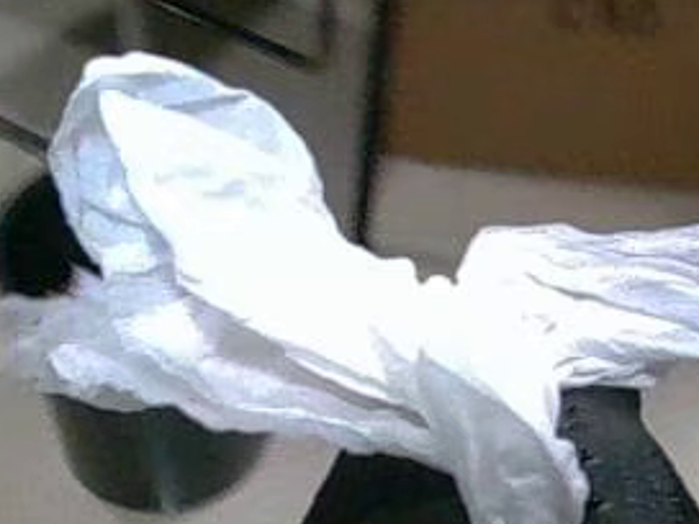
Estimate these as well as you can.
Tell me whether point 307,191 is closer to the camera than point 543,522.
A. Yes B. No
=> B. No
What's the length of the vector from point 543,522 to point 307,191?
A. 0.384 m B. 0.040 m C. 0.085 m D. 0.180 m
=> B. 0.040 m
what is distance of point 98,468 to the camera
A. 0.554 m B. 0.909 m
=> B. 0.909 m
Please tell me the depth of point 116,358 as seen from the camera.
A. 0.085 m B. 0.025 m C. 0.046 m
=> A. 0.085 m
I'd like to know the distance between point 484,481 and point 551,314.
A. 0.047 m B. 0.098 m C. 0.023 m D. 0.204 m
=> C. 0.023 m
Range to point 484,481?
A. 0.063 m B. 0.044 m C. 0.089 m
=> A. 0.063 m
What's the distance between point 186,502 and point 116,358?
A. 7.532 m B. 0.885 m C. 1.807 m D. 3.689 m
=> B. 0.885 m
